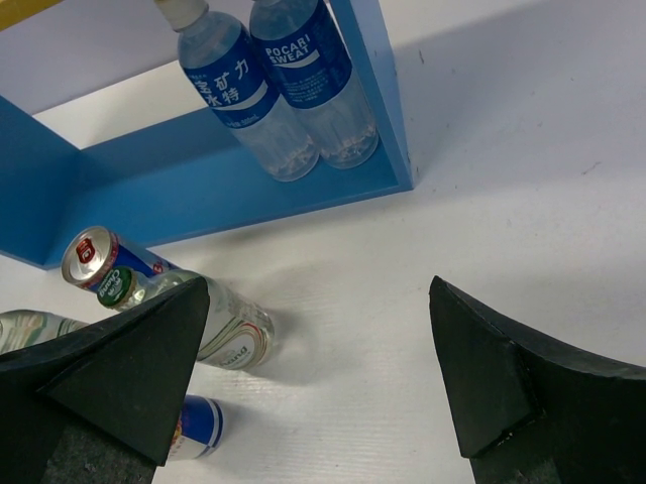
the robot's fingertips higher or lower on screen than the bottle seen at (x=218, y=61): lower
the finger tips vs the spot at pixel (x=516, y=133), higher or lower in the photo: lower
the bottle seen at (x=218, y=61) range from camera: 29.9 centimeters
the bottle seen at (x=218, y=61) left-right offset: 8.2 centimeters left
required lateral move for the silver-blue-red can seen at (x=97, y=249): left
